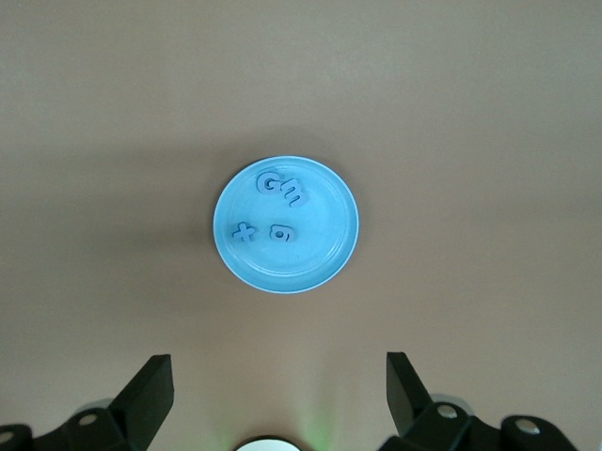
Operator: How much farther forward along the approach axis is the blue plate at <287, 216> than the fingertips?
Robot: Roughly 0.354 metres ahead of the tips.
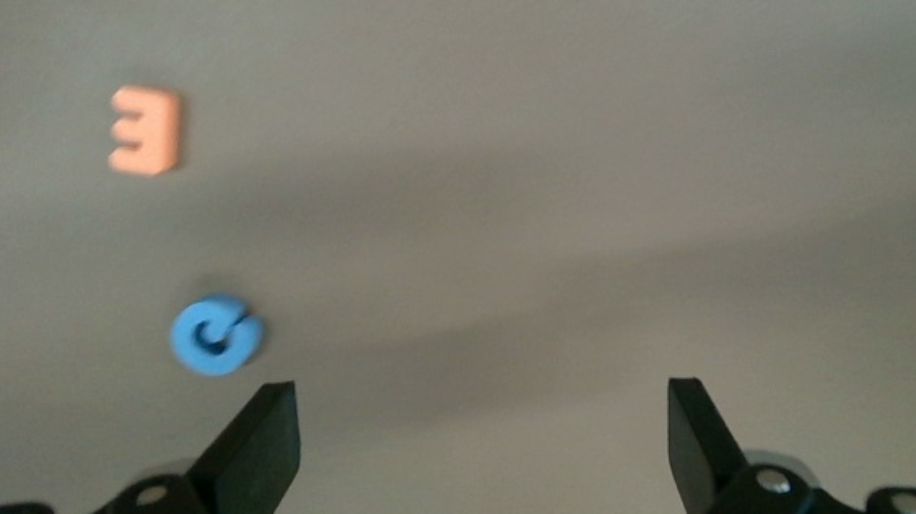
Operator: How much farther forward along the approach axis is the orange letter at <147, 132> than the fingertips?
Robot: Roughly 0.083 metres ahead of the tips.
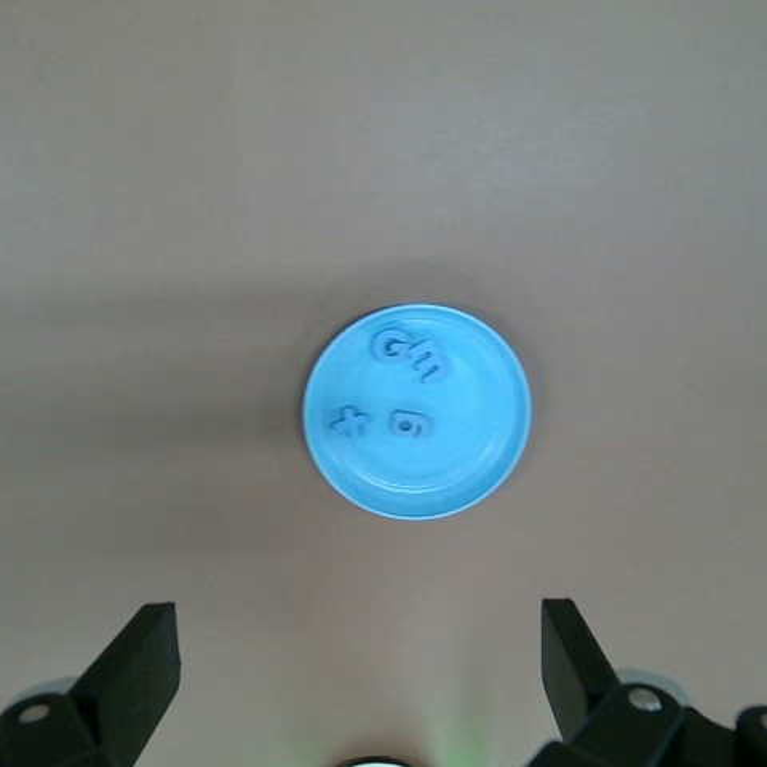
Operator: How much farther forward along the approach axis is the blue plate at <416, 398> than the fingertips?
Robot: Roughly 0.398 metres ahead of the tips.
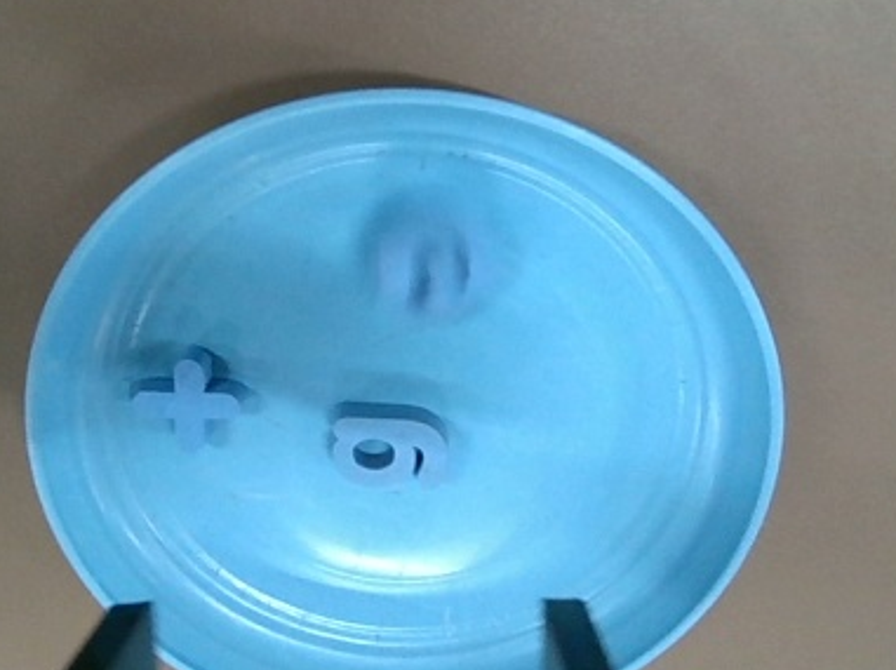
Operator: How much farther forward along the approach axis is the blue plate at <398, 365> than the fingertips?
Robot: Roughly 0.093 metres ahead of the tips.
